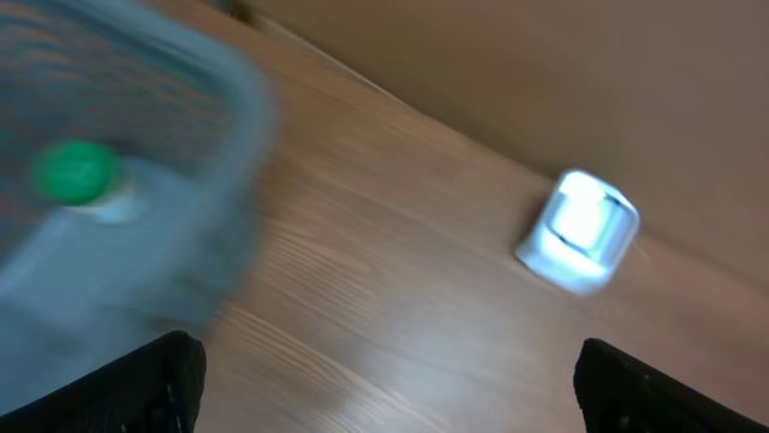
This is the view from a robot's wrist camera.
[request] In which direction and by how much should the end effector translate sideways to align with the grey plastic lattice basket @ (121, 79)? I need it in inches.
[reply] 9 left
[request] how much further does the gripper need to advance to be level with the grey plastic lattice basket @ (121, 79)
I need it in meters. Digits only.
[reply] 0.29
